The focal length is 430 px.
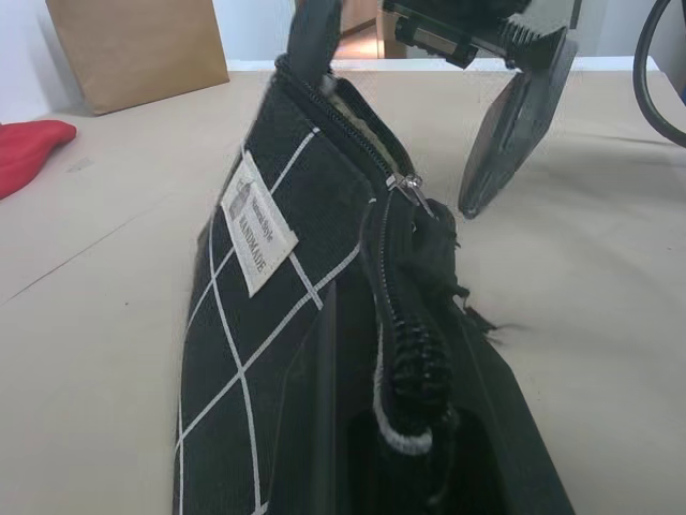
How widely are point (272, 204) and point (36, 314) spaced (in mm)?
178

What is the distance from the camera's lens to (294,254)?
0.124 metres

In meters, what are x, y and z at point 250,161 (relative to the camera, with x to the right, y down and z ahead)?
(-0.038, -0.038, 0.169)

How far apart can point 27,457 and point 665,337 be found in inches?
10.20

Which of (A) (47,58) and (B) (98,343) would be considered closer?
(B) (98,343)

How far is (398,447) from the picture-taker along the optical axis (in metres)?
0.058

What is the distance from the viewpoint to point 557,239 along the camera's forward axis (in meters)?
0.234

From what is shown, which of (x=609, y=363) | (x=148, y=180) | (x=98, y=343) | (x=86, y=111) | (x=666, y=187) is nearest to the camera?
(x=609, y=363)

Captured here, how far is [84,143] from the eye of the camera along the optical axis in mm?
489

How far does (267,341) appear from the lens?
4.94 inches

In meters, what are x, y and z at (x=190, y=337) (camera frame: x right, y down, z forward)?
(-0.071, 0.037, 0.192)

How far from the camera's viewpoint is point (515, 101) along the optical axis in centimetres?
14.6

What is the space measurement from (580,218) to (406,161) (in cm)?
18.1

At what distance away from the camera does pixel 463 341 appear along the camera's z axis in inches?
2.74

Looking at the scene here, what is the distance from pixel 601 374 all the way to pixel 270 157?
0.494 feet

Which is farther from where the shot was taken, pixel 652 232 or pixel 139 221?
pixel 139 221

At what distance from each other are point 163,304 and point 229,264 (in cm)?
8.3

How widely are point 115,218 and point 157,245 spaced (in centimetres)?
6.8

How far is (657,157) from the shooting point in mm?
304

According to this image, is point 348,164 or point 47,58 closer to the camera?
point 348,164

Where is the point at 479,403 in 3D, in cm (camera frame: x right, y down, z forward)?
(2.0, 2.2, 6.2)

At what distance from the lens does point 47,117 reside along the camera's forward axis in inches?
23.94

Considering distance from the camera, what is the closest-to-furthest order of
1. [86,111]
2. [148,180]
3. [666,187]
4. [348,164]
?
1. [348,164]
2. [666,187]
3. [148,180]
4. [86,111]
